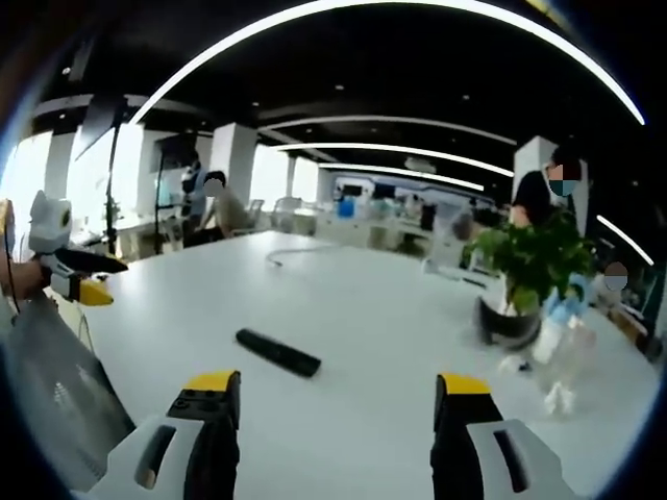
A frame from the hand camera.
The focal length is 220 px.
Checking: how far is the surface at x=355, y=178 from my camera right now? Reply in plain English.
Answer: I'd estimate 191.8 in.
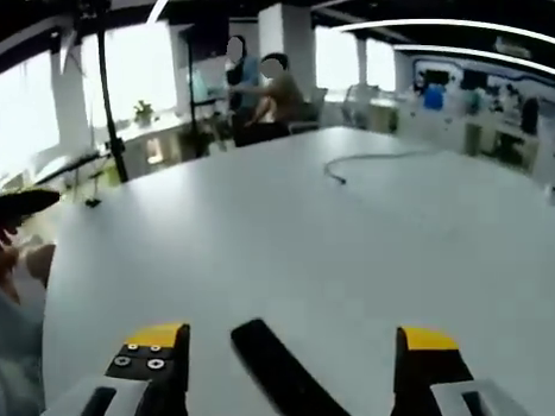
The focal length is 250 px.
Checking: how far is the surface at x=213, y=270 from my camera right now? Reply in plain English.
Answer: I'd estimate 12.4 in.
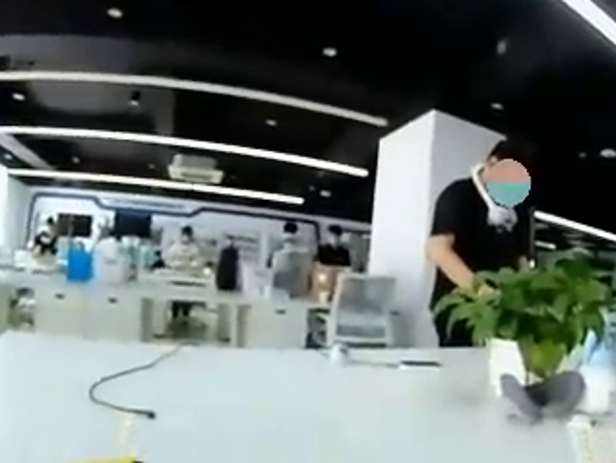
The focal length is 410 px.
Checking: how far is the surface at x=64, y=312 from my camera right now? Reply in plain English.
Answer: I'd estimate 85.9 in.
